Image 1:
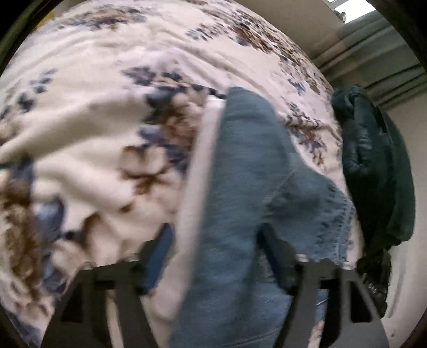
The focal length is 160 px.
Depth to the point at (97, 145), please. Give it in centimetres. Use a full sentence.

The point at (97, 145) sits 14.4 cm from the camera.

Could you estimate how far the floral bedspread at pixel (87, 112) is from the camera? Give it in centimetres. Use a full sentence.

From where the picture was taken, the floral bedspread at pixel (87, 112) is about 13.7 cm away.

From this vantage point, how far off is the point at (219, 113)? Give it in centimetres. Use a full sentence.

In this image, the depth of the point at (219, 113) is roughly 16.5 cm.

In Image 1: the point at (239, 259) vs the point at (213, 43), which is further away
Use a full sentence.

Between the point at (239, 259) and the point at (213, 43), the greater distance from the camera belongs to the point at (213, 43).

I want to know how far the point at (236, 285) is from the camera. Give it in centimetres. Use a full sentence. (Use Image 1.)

From where the picture was taken, the point at (236, 285) is about 8.8 cm away.

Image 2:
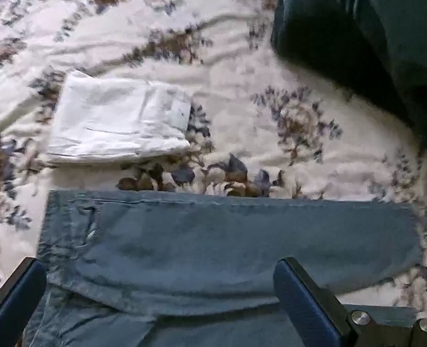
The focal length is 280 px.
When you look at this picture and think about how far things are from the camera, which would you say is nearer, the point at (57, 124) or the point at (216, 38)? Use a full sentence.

From the camera's viewpoint, the closer of the point at (57, 124) and the point at (216, 38) is the point at (57, 124).

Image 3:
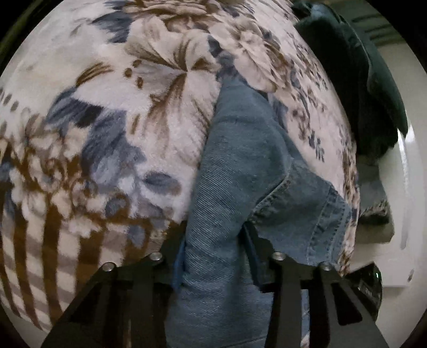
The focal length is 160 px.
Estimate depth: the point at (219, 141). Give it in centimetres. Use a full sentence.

From where the picture was taken, the point at (219, 141) is about 12.1 cm away.

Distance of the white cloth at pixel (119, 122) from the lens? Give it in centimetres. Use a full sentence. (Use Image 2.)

From the look of it, the white cloth at pixel (119, 122) is 52.5 cm from the camera.

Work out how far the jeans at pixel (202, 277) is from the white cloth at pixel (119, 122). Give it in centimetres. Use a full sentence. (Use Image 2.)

The distance separating the jeans at pixel (202, 277) and the white cloth at pixel (119, 122) is roughly 34.1 cm.

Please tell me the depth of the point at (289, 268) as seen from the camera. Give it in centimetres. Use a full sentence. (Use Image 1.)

Along the camera's viewing axis, the point at (289, 268) is 6.6 cm out.

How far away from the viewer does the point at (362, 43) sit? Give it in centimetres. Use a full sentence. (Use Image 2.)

The camera's distance to the point at (362, 43) comes out to 59.1 cm.

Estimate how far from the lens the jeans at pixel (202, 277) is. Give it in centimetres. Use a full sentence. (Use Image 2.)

From the lens, the jeans at pixel (202, 277) are about 45.7 cm away.

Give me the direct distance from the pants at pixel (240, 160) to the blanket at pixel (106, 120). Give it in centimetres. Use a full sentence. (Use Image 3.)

The real-world distance between the pants at pixel (240, 160) and the blanket at pixel (106, 120) is approximately 10.2 cm.

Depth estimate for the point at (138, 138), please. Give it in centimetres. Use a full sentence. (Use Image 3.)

The range from the camera to the point at (138, 138) is 10.0 cm.

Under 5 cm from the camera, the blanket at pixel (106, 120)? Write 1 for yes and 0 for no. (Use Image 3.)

0

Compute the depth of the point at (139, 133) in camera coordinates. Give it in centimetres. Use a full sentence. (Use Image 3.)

Measured from the camera, the point at (139, 133) is 10.0 cm away.

